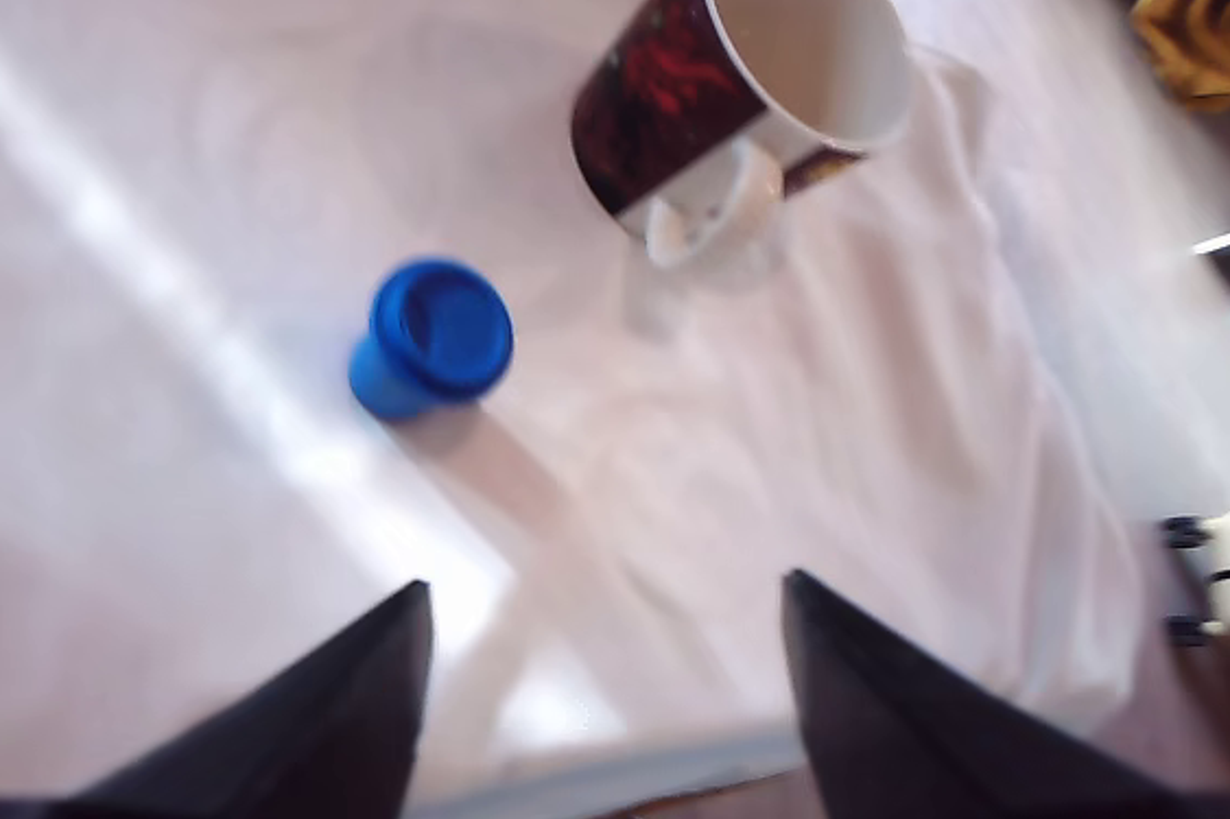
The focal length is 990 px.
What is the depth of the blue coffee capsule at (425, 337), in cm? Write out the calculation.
Real size: about 3.5 cm
Edge pixels: (405, 265), (445, 406)
Size in pixels = sqrt((445 - 405)^2 + (406 - 265)^2) = 147 px
Distance = focal length * real size / size in pixels = 990 * 3.5 / 147 = 23.6 cm
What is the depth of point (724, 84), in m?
0.264
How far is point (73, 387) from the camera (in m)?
0.240
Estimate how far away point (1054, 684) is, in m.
0.374
